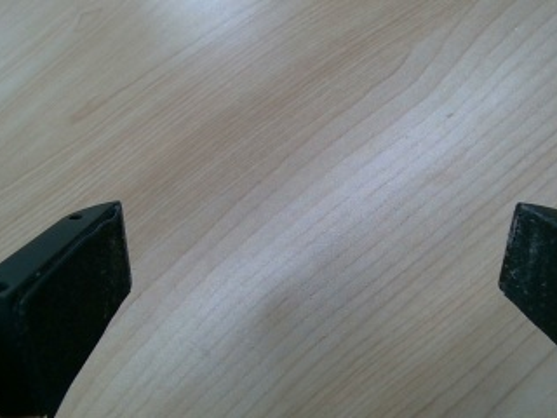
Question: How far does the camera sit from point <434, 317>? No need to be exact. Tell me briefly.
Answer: Seen from the camera, point <434, 317> lies at a depth of 14 cm.

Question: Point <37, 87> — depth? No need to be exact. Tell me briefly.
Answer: The camera is separated from point <37, 87> by 23 cm.

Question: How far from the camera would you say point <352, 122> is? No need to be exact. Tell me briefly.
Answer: The z-distance from the camera to point <352, 122> is 17 cm.

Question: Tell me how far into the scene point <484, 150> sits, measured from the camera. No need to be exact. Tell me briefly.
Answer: The distance between the lens and point <484, 150> is 16 cm.

